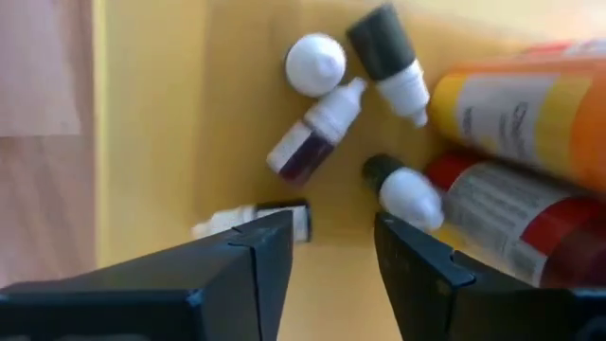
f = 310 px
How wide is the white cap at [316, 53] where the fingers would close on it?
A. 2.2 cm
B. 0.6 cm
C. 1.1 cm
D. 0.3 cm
A.
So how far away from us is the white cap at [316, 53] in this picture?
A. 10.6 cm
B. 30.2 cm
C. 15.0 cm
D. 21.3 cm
A.
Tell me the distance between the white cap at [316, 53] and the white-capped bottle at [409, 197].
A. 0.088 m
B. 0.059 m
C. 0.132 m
B.
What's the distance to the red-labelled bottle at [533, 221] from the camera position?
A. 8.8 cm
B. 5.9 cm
A.
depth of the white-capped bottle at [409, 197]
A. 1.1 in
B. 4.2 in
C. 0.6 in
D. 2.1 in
B.
